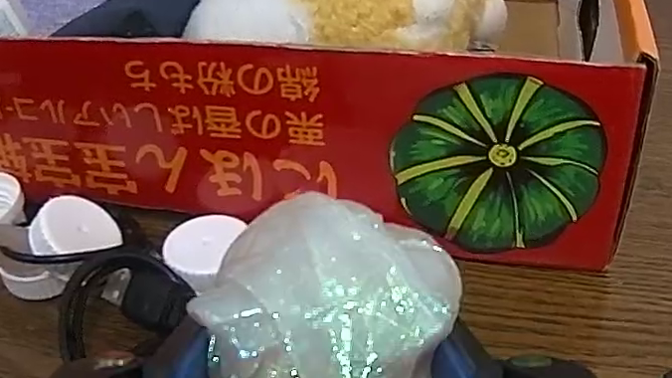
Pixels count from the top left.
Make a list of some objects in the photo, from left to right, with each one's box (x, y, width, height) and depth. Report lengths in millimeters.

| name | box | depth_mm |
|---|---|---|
| black cable | [1, 204, 194, 157] | 203 |
| white bottle cap | [162, 215, 85, 76] | 223 |

